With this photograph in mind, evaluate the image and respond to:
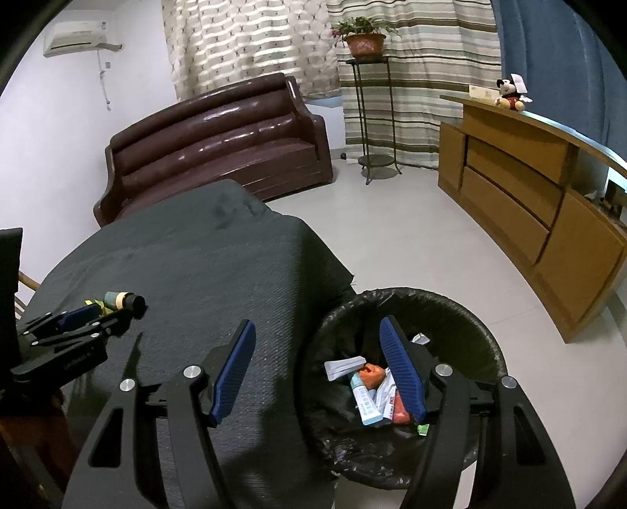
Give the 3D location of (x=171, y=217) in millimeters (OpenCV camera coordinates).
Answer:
(-291, -94, 409)

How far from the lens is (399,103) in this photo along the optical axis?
1.472 meters

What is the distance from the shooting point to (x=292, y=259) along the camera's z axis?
22.0cm

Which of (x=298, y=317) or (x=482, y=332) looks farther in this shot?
(x=482, y=332)

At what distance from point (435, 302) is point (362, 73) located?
1906 millimetres

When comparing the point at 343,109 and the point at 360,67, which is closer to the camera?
the point at 360,67

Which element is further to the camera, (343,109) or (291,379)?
(343,109)

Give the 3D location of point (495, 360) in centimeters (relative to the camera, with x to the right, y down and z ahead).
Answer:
(20.5, 11.1, 20.6)

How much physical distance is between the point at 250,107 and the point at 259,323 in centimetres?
208.6

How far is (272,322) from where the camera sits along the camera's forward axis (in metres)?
0.167

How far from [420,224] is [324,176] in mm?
820

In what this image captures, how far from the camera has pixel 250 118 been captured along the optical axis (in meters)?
1.711

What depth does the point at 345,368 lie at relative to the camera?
0.271 meters

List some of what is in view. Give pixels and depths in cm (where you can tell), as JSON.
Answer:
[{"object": "wooden cabinet", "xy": [529, 204]}, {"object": "plant stand", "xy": [370, 114], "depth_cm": 162.1}, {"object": "bottle", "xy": [119, 301], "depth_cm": 18.6}, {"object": "Mickey toy", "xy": [511, 94]}, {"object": "black-lined trash bin", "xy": [462, 313], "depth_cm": 26.2}]

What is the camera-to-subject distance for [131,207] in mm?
1376

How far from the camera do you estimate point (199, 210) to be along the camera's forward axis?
411 millimetres

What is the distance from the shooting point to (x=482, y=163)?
90.6 centimetres

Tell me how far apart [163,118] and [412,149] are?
211.0cm
